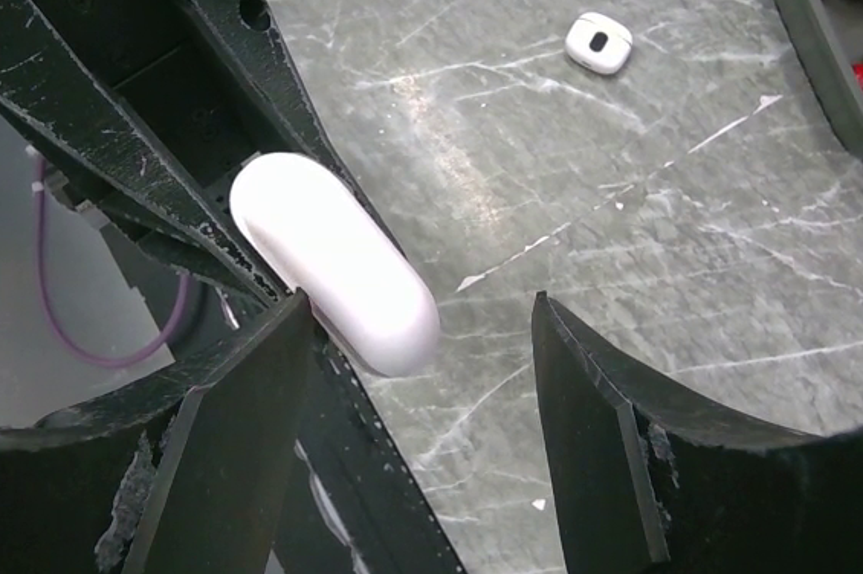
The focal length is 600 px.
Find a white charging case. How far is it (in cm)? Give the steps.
Location: (292, 206)
Opposite edges: (251, 160), (425, 365)
Span in the image = sqrt((425 - 251)^2 + (365 - 160)^2) = 269 px
True span ≈ 6.8 cm
Depth = focal length * true span / span in the image = 600 * 6.8 / 269 = 15.2 cm
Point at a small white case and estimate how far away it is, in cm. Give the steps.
Location: (597, 43)
Opposite edges: (570, 29), (628, 57)
Span in the image = sqrt((628 - 570)^2 + (57 - 29)^2) = 64 px
True span ≈ 5.4 cm
Depth = focal length * true span / span in the image = 600 * 5.4 / 64 = 50.6 cm
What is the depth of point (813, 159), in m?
0.50
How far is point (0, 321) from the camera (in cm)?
48.8
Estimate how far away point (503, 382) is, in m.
0.47
